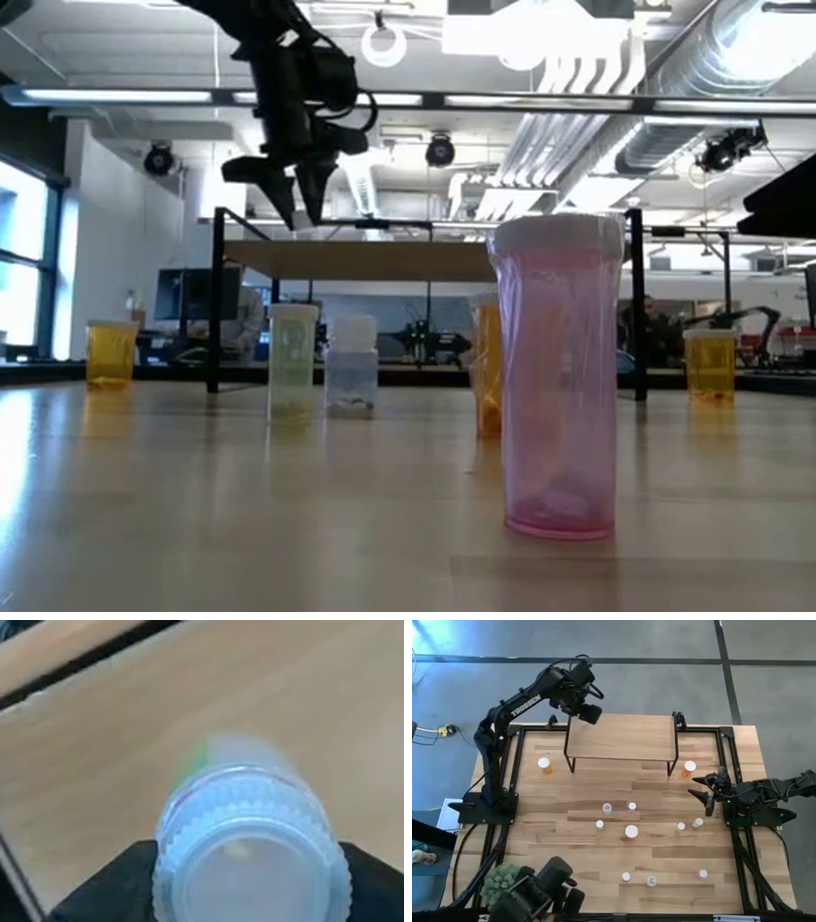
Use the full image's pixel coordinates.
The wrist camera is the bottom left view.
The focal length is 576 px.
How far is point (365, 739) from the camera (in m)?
0.154
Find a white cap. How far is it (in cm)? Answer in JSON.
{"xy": [248, 889], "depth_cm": 9.2}
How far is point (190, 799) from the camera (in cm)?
10.0
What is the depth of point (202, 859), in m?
0.091
